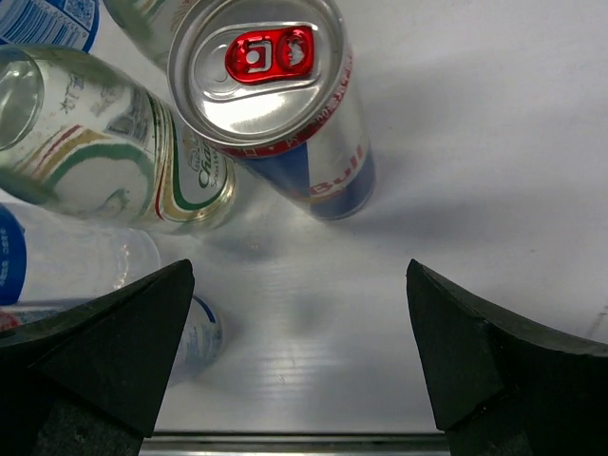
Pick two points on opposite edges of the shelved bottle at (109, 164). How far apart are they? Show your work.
Real size ≈ 5.9 cm
Endpoints: (100, 218), (125, 74)
Size in the image = √((125 - 100)² + (218 - 74)²) = 146 px
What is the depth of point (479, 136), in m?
0.212
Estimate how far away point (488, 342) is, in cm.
7.8
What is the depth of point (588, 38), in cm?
20.5
